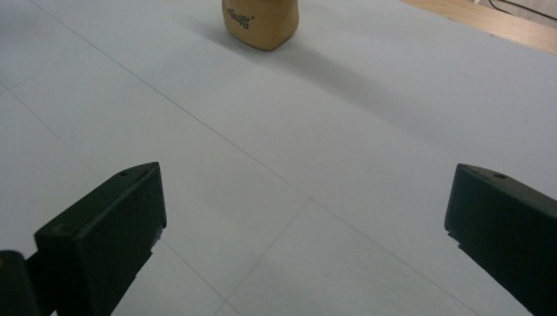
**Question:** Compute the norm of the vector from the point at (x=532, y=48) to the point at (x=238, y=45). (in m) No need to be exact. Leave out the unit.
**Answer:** 0.33

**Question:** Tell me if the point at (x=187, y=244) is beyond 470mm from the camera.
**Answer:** no

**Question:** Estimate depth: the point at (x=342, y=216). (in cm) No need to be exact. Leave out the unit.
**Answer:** 21

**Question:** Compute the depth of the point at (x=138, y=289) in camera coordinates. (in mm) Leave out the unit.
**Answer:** 186

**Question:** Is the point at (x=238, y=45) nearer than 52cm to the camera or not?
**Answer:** yes

